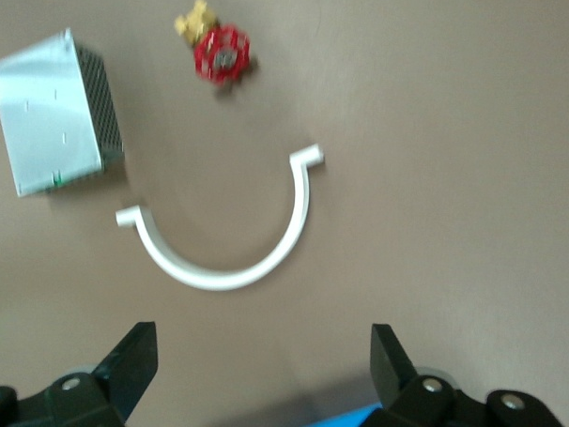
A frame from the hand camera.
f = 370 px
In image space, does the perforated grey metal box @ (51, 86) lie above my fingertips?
yes

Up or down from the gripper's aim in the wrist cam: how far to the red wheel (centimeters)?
up 17.5

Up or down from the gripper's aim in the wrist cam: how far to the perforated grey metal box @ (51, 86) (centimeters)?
up 15.7

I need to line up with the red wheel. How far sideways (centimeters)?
left 4.4

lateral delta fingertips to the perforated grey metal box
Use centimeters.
left 20.9

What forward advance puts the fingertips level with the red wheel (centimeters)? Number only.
15.6

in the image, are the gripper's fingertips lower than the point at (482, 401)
no

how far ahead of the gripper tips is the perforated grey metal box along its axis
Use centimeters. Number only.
18.6

